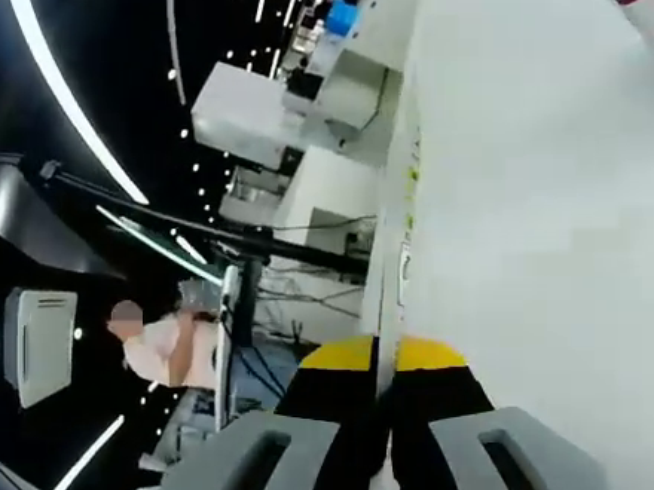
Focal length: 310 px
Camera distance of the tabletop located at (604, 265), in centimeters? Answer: The tabletop located at (604, 265) sits about 11.4 centimeters away.
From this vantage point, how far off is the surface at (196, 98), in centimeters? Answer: Maybe 420.4 centimeters.
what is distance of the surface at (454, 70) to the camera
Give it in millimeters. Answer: It's roughly 324 millimeters from the lens.
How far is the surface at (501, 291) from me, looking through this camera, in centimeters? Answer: I'd say 18.9 centimeters.
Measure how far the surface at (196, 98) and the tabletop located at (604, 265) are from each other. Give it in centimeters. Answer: The distance is about 514.1 centimeters.
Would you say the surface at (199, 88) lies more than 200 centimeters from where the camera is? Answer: yes
